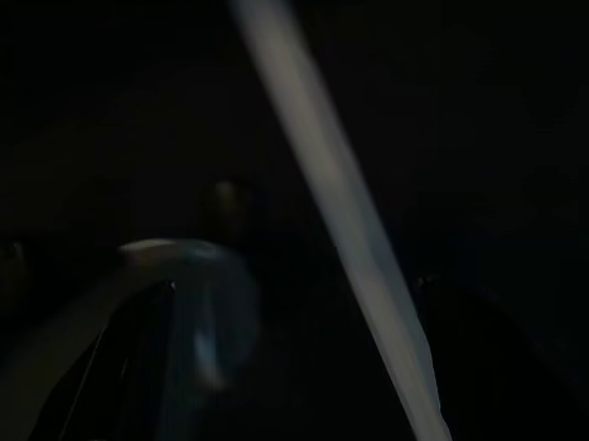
[INFO] depth reading for point (268,56) (cm): 59.0
[INFO] nearer to lens (point (332,277) / point (158,347)): point (158,347)
[INFO] camera-to-point (17,296) distance (cm): 61.3
[INFO] 3D distance between point (365,163) and point (332,277) (cm): 14.7
